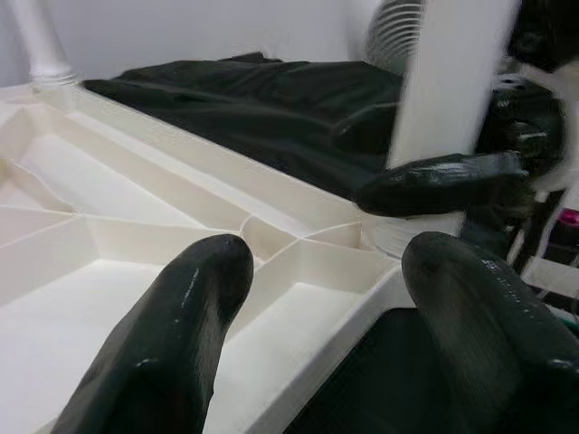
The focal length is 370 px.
[request] Camera-to-surface at 289,387 range? A rough figure will do. Tell me briefly.
[reply] Approximately 5 inches.
[request] Hey, which is nearer the camera, the surface at 393,171 or the surface at 35,136? Answer in a sentence.
[reply] It looks like the surface at 393,171 is nearer.
[request] What's the depth of the surface at 316,244 in this frame? A rough figure will do. Answer in a sentence.
[reply] The camera is 8 inches from the surface at 316,244.
[request] How far back is the surface at 535,156 relative to the surface at 451,237, as seen by the camera? A rough figure will do. Tell me briefly.
[reply] By about 3 inches.
[request] how far away is the surface at 471,37 from the camera in this shot
A rough figure will do. Tell me briefly.
[reply] 6 inches from the camera.
